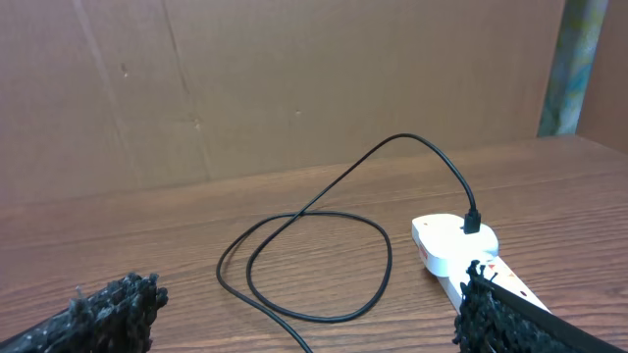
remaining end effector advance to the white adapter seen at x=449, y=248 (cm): 17.1
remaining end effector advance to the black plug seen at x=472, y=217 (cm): 18.4
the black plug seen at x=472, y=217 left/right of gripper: right
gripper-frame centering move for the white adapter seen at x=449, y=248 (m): 0.129 right, then 0.115 down
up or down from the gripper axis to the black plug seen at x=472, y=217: down
